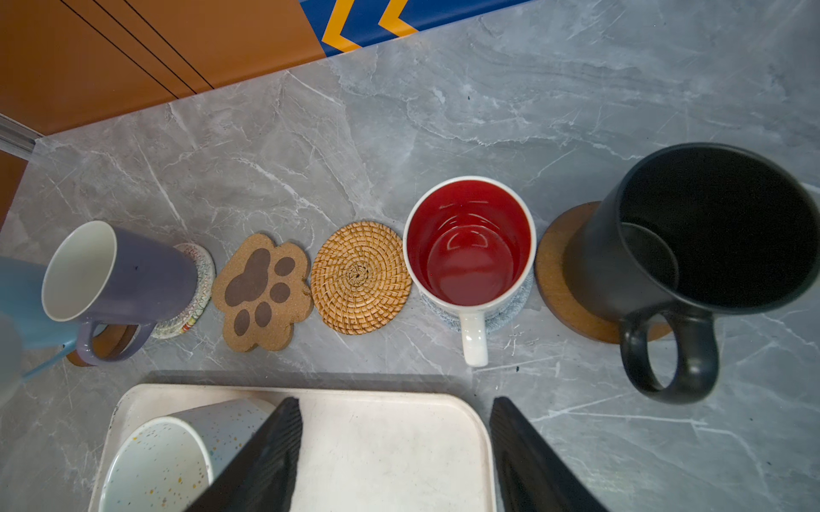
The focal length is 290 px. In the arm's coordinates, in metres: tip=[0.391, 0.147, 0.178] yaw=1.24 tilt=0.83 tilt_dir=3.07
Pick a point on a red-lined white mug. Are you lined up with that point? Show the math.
Red-lined white mug: pixel (470, 248)
Where the gripper would land if it went straight down: (448, 374)
Error right in the picture ≈ 0.027 m
Error up in the picture ≈ 0.100 m
Picture right, in the arm's axes = (cos(yaw), sin(yaw)) = (cos(1.24), sin(1.24)) = (0.325, 0.946)
Picture up, in the arm's axes = (-sin(yaw), cos(yaw)) = (-0.946, 0.325)
Move = error right × picture right + error up × picture up = 0.027 × (0.325, 0.946) + 0.100 × (-0.946, 0.325) = (-0.086, 0.058) m
Target = tip + move = (0.391, 0.147) + (-0.086, 0.058) = (0.305, 0.205) m
Length of the move = √((-0.086)² + 0.058²) = 0.104 m
Lined up (within 0.02 m)? 0.104 ≥ 0.02, so no
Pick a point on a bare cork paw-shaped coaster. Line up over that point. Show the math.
Bare cork paw-shaped coaster: pixel (262, 292)
Where the gripper would land if it went straight down: (448, 374)
Error right in the picture ≈ -0.192 m
Error up in the picture ≈ 0.074 m
Picture right, in the arm's axes = (cos(yaw), sin(yaw)) = (cos(1.24), sin(1.24)) = (0.325, 0.946)
Picture up, in the arm's axes = (-sin(yaw), cos(yaw)) = (-0.946, 0.325)
Move = error right × picture right + error up × picture up = -0.192 × (0.325, 0.946) + 0.074 × (-0.946, 0.325) = (-0.132, -0.158) m
Target = tip + move = (0.391, 0.147) + (-0.132, -0.158) = (0.259, -0.011) m
Length of the move = √((-0.132)² + (-0.158)²) = 0.206 m
Lined up before moving (within 0.02 m)? 0.206 ≥ 0.02, so no
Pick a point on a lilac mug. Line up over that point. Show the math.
Lilac mug: pixel (120, 274)
Where the gripper would land if it went straight down: (448, 374)
Error right in the picture ≈ -0.275 m
Error up in the picture ≈ 0.079 m
Picture right, in the arm's axes = (cos(yaw), sin(yaw)) = (cos(1.24), sin(1.24)) = (0.325, 0.946)
Picture up, in the arm's axes = (-sin(yaw), cos(yaw)) = (-0.946, 0.325)
Move = error right × picture right + error up × picture up = -0.275 × (0.325, 0.946) + 0.079 × (-0.946, 0.325) = (-0.164, -0.234) m
Target = tip + move = (0.391, 0.147) + (-0.164, -0.234) = (0.227, -0.087) m
Length of the move = √((-0.164)² + (-0.234)²) = 0.286 m
Lined up before moving (within 0.02 m)? 0.286 ≥ 0.02, so no
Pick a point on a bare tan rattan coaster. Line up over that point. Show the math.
Bare tan rattan coaster: pixel (360, 276)
Where the gripper would land if it went straight down: (448, 374)
Error right in the picture ≈ -0.082 m
Error up in the picture ≈ 0.084 m
Picture right, in the arm's axes = (cos(yaw), sin(yaw)) = (cos(1.24), sin(1.24)) = (0.325, 0.946)
Picture up, in the arm's axes = (-sin(yaw), cos(yaw)) = (-0.946, 0.325)
Move = error right × picture right + error up × picture up = -0.082 × (0.325, 0.946) + 0.084 × (-0.946, 0.325) = (-0.106, -0.050) m
Target = tip + move = (0.391, 0.147) + (-0.106, -0.050) = (0.285, 0.097) m
Length of the move = √((-0.106)² + (-0.050)²) = 0.117 m
Lined up before moving (within 0.02 m)? 0.117 ≥ 0.02, so no
